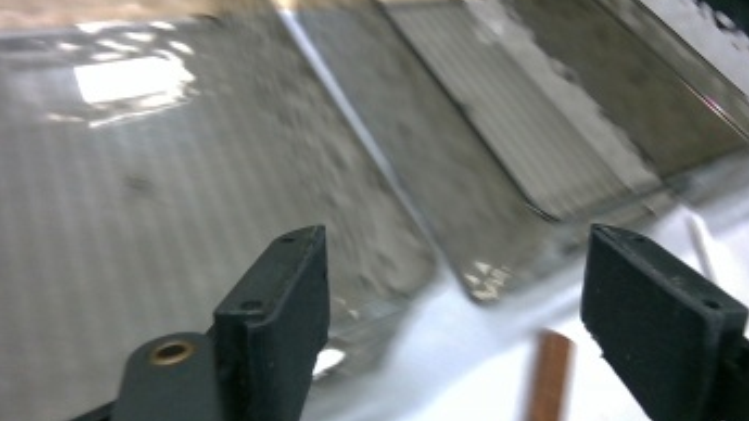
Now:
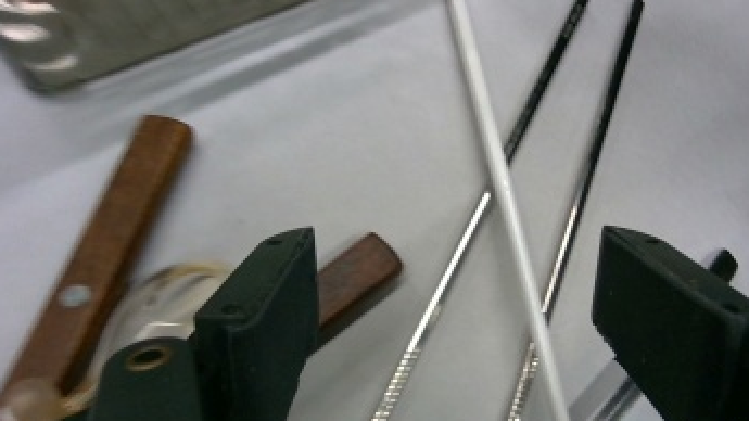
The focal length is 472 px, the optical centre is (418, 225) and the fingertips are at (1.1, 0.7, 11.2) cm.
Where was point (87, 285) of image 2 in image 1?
out of view
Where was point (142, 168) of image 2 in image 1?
[553, 372]
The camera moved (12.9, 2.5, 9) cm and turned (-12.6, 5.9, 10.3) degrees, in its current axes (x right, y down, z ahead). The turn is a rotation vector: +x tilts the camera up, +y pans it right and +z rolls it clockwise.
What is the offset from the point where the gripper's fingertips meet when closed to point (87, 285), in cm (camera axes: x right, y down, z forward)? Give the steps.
In image 1: out of view, so can't triangulate
Depth ~ 12.2 cm
Right of the camera ~ -8.7 cm
Down from the camera ~ 1.6 cm
From the fingertips = (right, down, depth) - fingertips = (-8.7, 1.6, 12.2) - (1.1, 0.7, 11.2) = (-9.8, 0.9, 1.0) cm
Between the fingers? no
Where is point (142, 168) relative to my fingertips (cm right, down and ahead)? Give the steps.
In image 1: (553, 372)
Lens distortion: small
With the camera's turn undone = (553, 372) rotated by (12.6, -5.9, -10.3) degrees = (511, 242)
Disparity in x = 511 - 142 = 369 px
Pixels from centre = 511 - 418 = 93 px
Depth = (focal length * move right - pixels from centre * move ahead) / disparity = (472 * 12.9 - 93 * 9) / 369 = (6088.8 - 837) / 369 = 5251.8 / 369 = 14.2 cm
Right of the camera = (x - centre x) * depth / focal length = (142 - 418) * 14.2 / 472 = -8.3 cm
Down from the camera = (y - centre y) * depth / focal length = (168 - 225) * 14.2 / 472 = -1.7 cm
From the fingertips = (right, down, depth) - fingertips = (-8.3, -1.7, 14.2) - (1.1, 0.7, 11.2) = (-9.4, -2.4, 3.0) cm
Between the fingers? no
